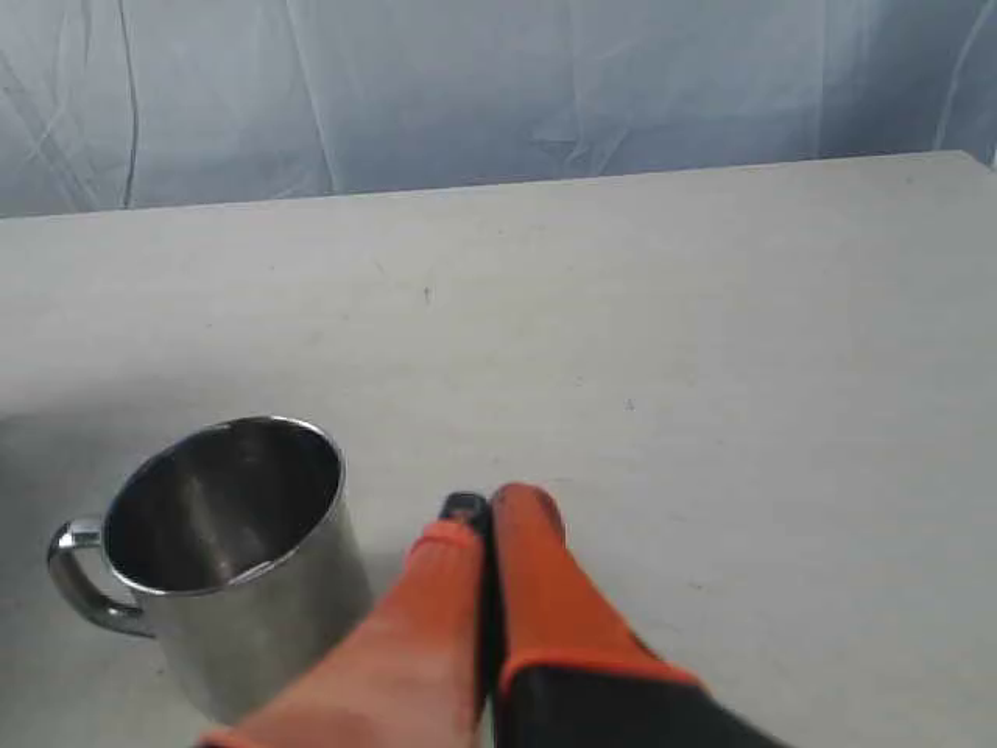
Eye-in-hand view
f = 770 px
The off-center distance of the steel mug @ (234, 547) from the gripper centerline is 11 centimeters to the left.
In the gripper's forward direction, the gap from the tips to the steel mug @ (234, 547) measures 17 centimeters.
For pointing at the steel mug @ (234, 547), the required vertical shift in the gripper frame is down.
